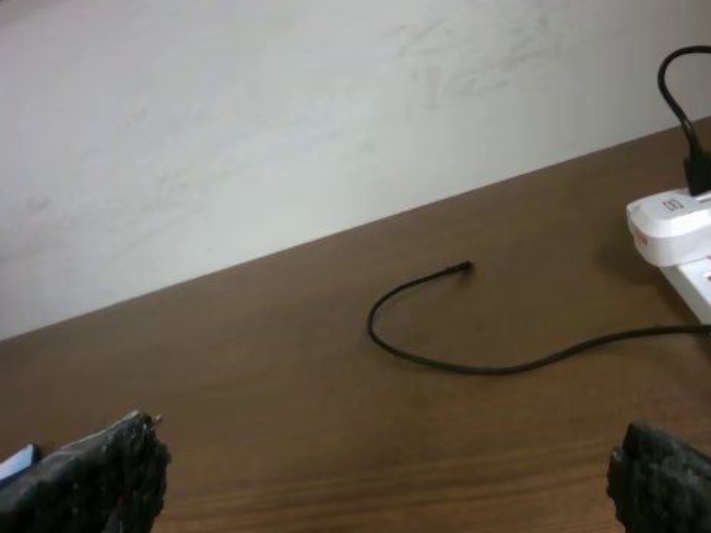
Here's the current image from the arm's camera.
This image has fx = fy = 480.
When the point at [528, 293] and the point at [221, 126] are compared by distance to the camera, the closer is the point at [528, 293].
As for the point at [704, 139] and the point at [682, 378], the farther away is the point at [704, 139].
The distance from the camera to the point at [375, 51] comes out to 21.0 in.
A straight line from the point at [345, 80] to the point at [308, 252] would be 8.6 in long.
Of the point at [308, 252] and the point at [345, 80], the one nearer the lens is the point at [345, 80].
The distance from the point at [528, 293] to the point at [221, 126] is 16.4 in.
